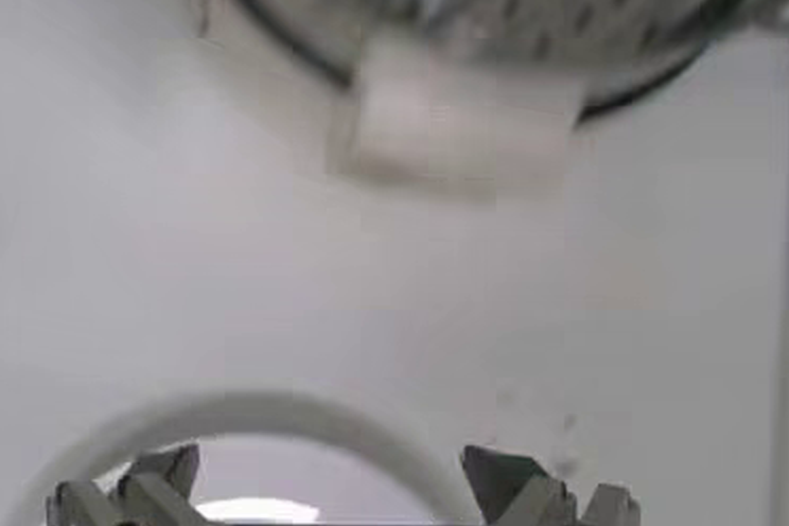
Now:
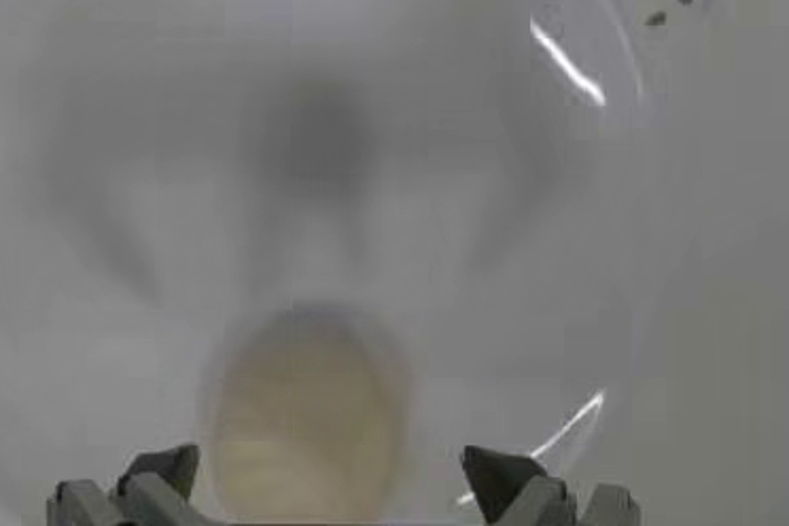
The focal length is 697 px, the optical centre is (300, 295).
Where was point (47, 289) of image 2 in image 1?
out of view
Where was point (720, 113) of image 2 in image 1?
out of view
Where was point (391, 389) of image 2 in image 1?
out of view
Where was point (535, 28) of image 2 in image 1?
out of view
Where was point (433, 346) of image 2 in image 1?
out of view
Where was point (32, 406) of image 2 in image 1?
out of view
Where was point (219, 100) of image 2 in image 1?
out of view
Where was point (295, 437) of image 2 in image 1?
out of view
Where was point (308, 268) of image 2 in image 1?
out of view
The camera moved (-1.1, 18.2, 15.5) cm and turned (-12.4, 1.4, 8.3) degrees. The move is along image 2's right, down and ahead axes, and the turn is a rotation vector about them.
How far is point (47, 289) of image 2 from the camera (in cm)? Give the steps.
Match in image 1: out of view, so can't triangulate
Depth ≈ 27.8 cm
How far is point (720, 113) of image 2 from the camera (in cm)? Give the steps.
Match in image 1: out of view, so can't triangulate
Depth ≈ 32.5 cm
